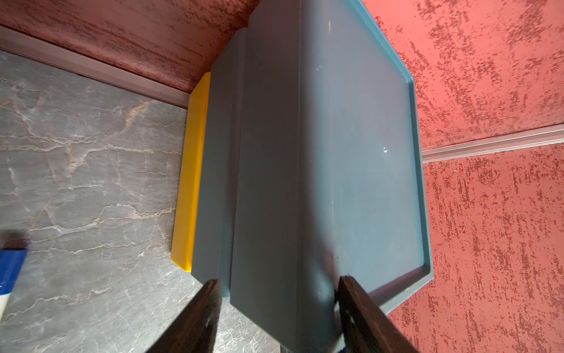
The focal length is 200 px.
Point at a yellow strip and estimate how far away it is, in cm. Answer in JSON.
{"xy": [191, 169], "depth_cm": 21.8}
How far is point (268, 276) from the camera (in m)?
0.10
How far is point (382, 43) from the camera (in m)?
0.17
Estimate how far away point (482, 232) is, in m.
0.53
